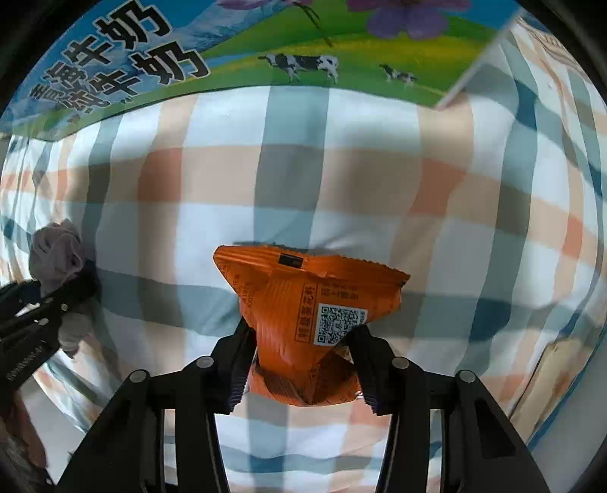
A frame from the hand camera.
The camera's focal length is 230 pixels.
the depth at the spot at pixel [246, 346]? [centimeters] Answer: About 8.9 cm.
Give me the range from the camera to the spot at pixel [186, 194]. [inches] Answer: About 4.6 in.
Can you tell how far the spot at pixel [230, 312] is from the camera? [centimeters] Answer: About 12.5 cm.
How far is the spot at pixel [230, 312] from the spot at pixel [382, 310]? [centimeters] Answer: About 8.1 cm.
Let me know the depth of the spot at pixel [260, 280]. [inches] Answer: About 3.9 in.
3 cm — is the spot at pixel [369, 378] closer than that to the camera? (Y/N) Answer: N.
